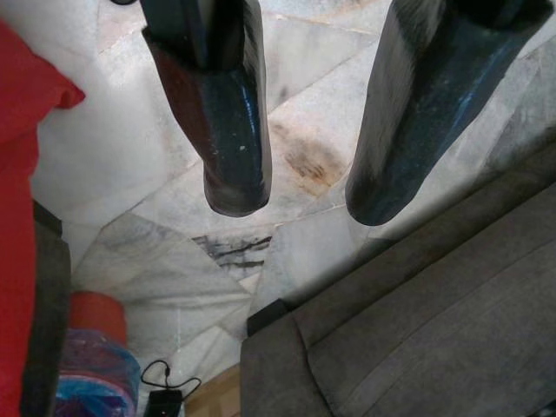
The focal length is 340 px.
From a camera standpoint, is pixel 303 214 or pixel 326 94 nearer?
pixel 326 94

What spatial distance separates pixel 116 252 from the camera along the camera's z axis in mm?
802

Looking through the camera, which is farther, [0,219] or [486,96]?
[0,219]

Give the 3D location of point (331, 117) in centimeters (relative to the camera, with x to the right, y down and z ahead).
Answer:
(11.2, -21.6, 77.3)

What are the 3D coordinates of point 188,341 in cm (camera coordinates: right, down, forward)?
(-27.2, 37.7, 100.1)

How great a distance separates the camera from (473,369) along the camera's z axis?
66.8 cm

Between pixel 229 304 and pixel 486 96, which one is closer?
pixel 486 96

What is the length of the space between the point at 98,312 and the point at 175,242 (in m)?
0.238

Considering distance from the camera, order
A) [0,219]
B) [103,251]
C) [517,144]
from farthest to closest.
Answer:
[517,144] → [103,251] → [0,219]

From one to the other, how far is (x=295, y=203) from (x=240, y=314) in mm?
384

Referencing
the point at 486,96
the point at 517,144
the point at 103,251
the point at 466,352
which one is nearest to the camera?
the point at 486,96

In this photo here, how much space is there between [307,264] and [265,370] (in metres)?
0.298

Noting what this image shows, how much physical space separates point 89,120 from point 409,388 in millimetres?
807

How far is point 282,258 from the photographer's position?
0.941m

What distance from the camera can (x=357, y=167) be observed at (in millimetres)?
98

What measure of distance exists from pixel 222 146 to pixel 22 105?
54.6cm

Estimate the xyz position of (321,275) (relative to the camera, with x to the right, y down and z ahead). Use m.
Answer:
(0.116, 0.184, 1.012)

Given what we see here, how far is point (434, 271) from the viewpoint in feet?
2.564

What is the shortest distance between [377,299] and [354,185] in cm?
78.7

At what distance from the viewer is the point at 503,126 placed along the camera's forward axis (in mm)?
923

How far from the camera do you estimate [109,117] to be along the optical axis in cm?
64.7

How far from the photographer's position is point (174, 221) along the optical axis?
798 millimetres

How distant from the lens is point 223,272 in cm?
91.0
